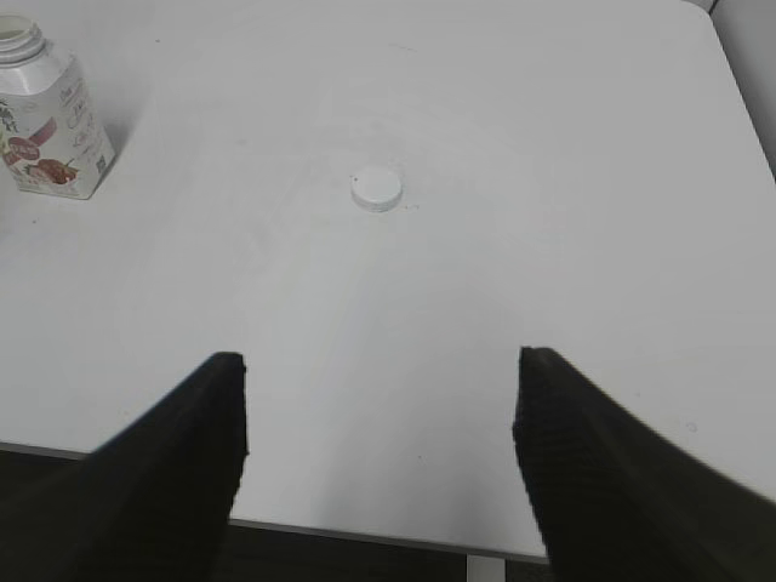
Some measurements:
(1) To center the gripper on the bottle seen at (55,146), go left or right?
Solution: left
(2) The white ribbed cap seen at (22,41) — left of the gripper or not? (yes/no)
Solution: yes
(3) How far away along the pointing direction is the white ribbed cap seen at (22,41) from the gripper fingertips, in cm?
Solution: 28.6 centimetres
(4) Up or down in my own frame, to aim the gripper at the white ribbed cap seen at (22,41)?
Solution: up
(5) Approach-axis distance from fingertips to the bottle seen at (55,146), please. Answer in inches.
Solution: 11.9 inches
